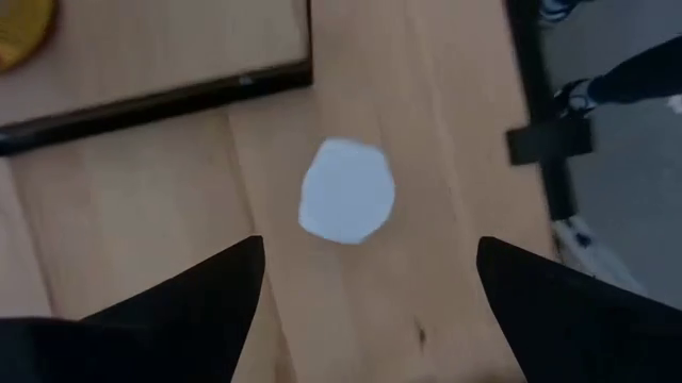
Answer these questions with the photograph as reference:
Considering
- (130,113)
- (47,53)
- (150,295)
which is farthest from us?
(130,113)

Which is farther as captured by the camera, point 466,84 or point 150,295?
point 466,84

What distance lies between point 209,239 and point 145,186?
0.054m

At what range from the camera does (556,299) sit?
0.073 metres

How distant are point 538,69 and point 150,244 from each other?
29.4cm

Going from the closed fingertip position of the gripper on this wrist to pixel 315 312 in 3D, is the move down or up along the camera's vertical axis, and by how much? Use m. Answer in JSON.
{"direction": "down", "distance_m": 0.062}

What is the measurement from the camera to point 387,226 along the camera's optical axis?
0.239 metres

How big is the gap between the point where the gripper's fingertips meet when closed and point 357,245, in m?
0.129

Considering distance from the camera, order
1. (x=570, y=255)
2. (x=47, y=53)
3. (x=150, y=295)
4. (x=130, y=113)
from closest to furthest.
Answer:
(x=150, y=295) → (x=47, y=53) → (x=130, y=113) → (x=570, y=255)

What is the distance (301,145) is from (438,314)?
6.03 inches

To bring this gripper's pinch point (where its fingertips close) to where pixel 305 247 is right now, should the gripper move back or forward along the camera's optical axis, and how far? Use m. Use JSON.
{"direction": "forward", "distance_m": 0.125}

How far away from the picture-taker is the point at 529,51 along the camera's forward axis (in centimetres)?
24.5

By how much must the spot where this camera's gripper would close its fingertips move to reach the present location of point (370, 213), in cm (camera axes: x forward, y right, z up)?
(4.4, 0.2, 1.1)

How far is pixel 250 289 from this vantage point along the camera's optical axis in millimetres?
95

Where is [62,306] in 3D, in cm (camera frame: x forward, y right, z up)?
(22.2, -18.3, -7.3)

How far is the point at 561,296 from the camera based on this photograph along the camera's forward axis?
72 millimetres

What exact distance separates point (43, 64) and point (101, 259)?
11.9 centimetres

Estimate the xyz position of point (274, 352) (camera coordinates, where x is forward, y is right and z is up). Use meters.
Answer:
(0.236, -0.047, -0.108)

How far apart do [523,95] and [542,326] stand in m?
0.212

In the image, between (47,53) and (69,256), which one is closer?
(47,53)

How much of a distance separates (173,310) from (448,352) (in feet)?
0.767

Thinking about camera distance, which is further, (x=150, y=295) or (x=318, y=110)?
(x=318, y=110)

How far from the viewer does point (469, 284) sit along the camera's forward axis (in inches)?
9.70

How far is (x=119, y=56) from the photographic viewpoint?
0.584ft

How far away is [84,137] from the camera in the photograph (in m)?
0.218

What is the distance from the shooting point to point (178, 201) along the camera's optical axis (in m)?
0.226

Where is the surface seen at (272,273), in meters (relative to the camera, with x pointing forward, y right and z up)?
(0.233, -0.048, -0.053)
